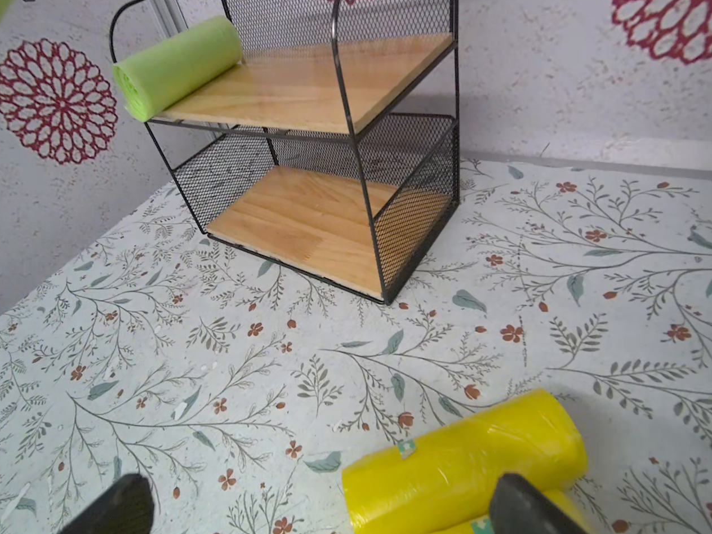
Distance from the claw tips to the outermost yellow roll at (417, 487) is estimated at 5.5 inches.
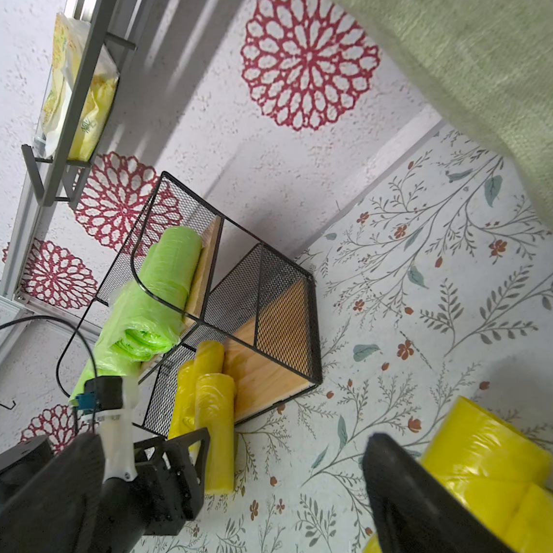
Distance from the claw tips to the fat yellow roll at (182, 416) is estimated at 17.5 inches.
